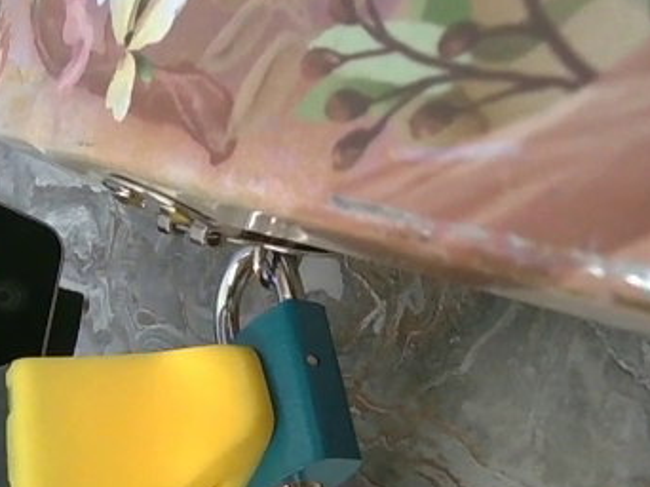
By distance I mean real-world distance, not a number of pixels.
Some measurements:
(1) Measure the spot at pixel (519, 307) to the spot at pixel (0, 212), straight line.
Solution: 119 millimetres
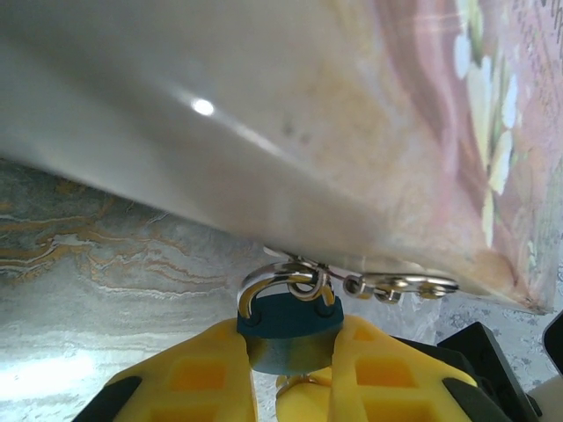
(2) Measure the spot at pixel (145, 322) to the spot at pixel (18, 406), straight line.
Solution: 41 millimetres
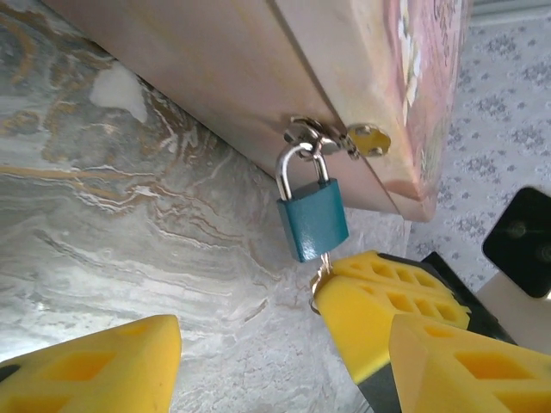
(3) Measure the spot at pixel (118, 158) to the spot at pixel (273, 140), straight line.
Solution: 60 millimetres
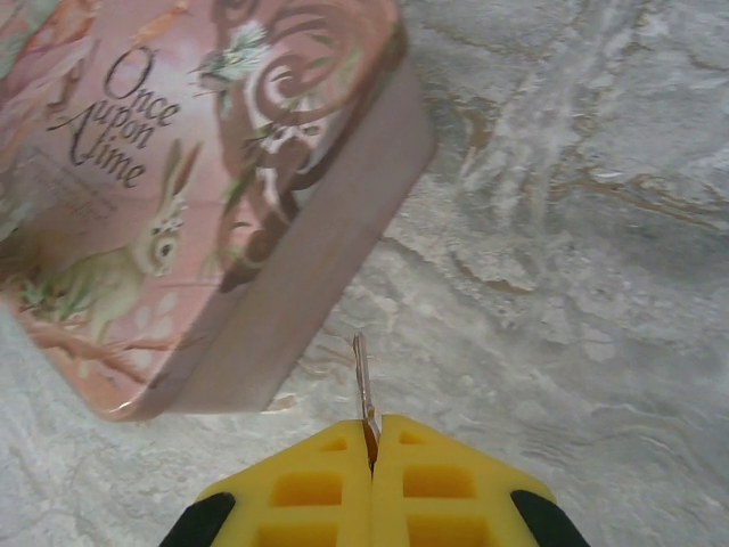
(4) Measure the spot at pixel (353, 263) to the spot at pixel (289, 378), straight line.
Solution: 65 millimetres
